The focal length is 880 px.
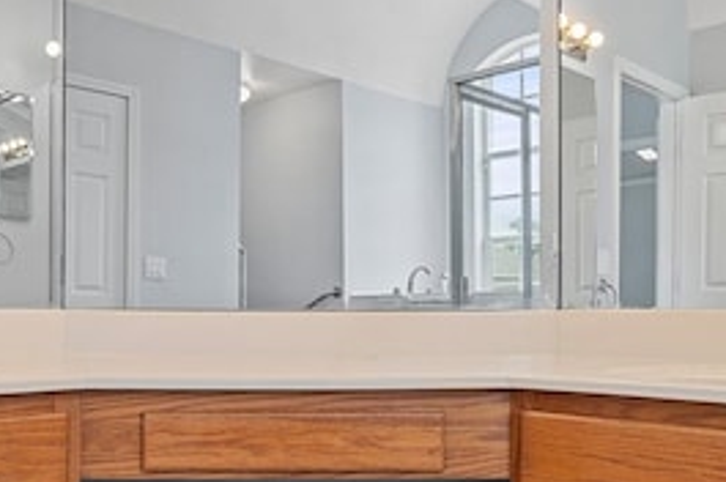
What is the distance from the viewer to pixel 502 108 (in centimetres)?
209

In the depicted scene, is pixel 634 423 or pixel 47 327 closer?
pixel 634 423

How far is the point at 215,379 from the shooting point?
1.51 meters

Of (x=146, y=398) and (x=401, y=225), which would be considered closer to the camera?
(x=146, y=398)

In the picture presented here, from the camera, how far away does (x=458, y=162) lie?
81.9 inches

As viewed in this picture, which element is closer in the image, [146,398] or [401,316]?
[146,398]

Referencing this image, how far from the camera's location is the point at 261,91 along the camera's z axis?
2.10 m

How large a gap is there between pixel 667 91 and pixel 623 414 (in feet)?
2.80

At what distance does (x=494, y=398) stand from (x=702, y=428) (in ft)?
1.18

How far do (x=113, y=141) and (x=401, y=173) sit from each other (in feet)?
2.22

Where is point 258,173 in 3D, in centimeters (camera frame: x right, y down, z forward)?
(-25, -15, 208)

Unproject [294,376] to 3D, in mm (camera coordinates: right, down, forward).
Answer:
(-121, 239, 1520)

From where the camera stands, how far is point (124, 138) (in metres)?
2.07

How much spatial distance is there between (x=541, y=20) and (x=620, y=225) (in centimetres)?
52

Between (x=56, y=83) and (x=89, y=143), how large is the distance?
16 cm

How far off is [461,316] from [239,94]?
0.74 m

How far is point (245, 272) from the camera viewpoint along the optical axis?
80.7 inches

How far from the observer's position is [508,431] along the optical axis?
1497 millimetres

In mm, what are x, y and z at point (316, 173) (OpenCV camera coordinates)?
(-111, -153, 2080)

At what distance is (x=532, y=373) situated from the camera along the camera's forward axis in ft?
4.91

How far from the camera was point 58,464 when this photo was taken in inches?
56.9
